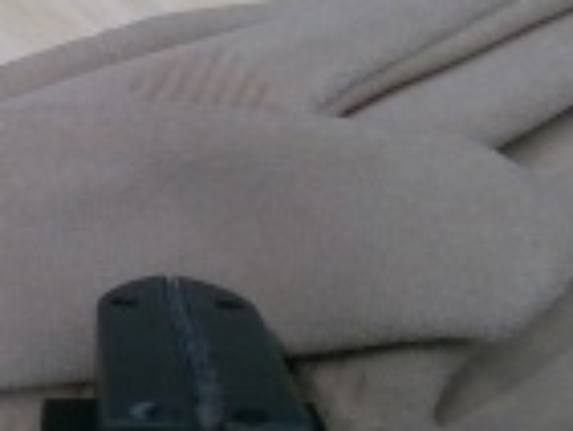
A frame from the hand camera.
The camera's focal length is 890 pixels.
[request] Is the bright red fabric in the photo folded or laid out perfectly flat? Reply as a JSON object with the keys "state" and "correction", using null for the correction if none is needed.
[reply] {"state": "folded", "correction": "The fabric is greyish, not bright red."}
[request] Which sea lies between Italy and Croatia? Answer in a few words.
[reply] The Adriatic Sea
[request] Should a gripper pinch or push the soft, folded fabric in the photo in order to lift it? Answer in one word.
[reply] Pinch
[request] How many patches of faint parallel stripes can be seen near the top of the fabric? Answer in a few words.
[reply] Just one patch
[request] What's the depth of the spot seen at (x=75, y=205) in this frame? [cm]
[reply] 10.1 cm
